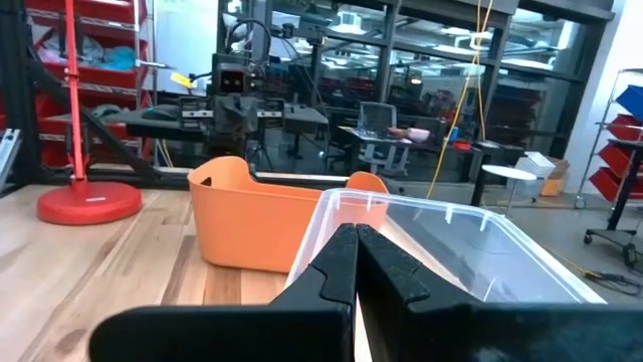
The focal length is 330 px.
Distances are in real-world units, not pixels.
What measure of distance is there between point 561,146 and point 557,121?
1.239 ft

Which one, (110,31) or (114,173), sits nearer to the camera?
(114,173)

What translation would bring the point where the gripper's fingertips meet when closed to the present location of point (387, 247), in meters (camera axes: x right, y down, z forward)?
(0.005, -0.001, -0.024)

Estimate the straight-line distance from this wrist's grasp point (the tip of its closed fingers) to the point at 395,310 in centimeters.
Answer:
4.6

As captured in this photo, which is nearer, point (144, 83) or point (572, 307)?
point (572, 307)

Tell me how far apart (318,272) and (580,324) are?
0.153 feet

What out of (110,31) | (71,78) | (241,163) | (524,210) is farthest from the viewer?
(524,210)

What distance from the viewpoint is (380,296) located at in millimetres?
73

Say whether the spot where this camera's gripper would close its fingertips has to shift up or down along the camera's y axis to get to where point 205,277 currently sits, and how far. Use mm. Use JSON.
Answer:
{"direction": "down", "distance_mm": 102}

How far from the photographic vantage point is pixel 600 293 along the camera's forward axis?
2200mm

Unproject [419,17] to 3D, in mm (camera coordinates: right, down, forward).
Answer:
(1111, -1997, 3932)

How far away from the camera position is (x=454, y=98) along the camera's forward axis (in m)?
4.237

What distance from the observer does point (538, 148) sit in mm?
4817

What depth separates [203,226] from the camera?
409 mm

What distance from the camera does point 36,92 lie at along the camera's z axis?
0.606 metres

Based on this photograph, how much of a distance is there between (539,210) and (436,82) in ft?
6.537

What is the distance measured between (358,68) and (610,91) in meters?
3.428

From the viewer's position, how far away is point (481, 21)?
4070 mm

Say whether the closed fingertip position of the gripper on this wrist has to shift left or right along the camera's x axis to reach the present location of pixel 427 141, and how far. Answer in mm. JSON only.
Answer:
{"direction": "right", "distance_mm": 819}

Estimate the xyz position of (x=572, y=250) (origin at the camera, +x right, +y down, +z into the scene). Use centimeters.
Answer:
(212.3, 60.0, 280.3)

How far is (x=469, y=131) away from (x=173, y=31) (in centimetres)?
266.2

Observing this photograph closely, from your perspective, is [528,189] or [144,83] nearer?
[144,83]

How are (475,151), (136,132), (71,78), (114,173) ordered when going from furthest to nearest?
(475,151)
(136,132)
(114,173)
(71,78)

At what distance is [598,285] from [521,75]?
124.94 inches

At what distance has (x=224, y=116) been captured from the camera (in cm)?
53.4

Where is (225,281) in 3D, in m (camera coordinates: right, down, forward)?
(-0.130, 0.125, 0.411)

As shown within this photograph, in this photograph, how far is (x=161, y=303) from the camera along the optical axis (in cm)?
35.5
